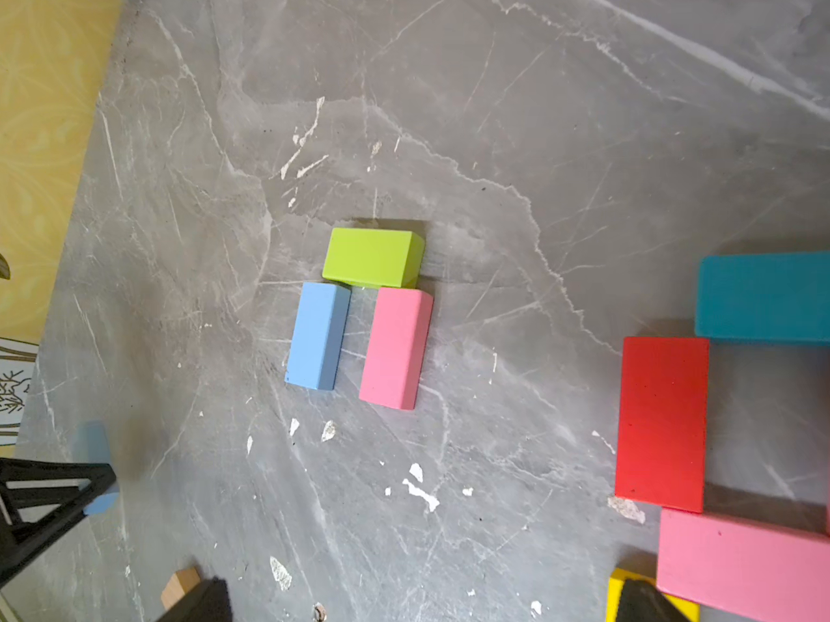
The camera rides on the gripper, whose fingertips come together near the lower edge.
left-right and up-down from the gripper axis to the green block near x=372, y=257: left by 0.025m, up by 0.022m
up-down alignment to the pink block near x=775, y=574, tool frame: down by 0.038m
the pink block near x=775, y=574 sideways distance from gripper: right by 0.118m
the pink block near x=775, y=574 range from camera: 0.145m
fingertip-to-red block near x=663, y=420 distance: 0.121m
